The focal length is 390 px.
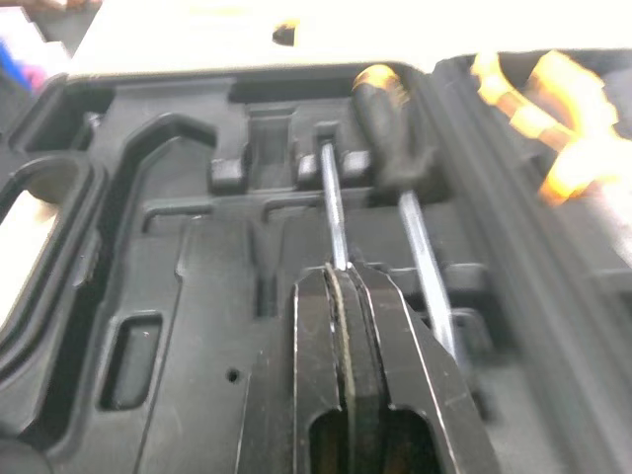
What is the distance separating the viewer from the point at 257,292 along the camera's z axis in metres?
0.123

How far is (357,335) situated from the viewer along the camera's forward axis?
0.068 m

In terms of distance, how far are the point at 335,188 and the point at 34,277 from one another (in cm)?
10.5

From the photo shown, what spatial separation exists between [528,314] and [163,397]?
4.02 inches

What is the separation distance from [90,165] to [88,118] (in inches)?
2.52

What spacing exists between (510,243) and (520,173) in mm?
36

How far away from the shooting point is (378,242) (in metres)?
0.134

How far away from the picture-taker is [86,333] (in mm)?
121

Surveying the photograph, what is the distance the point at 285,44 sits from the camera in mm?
298

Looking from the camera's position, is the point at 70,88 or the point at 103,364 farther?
the point at 70,88

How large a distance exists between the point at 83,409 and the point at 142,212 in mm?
76

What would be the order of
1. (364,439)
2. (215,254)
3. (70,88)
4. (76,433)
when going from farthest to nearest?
1. (70,88)
2. (215,254)
3. (76,433)
4. (364,439)

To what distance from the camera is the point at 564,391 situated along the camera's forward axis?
9.6cm

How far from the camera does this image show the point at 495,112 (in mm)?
173

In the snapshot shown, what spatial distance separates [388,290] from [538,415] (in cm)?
5.5

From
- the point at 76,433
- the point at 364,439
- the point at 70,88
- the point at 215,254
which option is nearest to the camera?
the point at 364,439

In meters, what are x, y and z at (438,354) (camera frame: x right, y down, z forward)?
(0.021, 0.020, 0.066)

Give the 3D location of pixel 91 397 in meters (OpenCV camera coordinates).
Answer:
(-0.063, 0.046, 0.110)

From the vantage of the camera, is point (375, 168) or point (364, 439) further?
point (375, 168)

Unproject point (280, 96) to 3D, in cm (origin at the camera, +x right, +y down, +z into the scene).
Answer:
(-1.8, -7.5, 21.1)

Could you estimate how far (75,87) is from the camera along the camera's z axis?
197mm

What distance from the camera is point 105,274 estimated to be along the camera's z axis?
13.4 centimetres

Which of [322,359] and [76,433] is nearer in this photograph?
[322,359]
